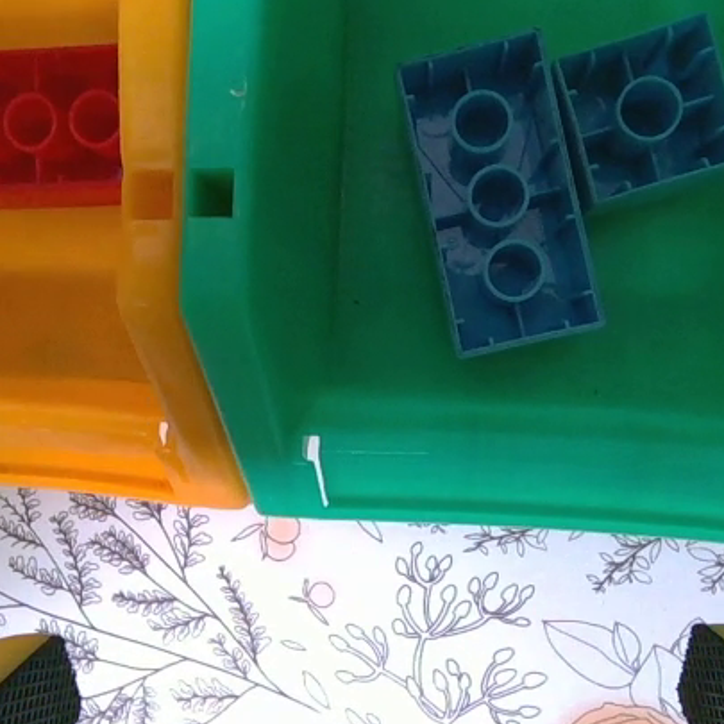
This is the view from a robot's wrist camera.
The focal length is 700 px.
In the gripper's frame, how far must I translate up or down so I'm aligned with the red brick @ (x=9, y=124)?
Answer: Shift 6.1 centimetres up.
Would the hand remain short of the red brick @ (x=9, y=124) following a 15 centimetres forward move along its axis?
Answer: No
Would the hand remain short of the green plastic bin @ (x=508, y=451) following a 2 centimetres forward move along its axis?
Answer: Yes
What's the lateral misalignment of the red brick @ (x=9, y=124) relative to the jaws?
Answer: It comes to 8.3 centimetres left.
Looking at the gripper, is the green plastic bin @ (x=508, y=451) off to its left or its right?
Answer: My answer: right.
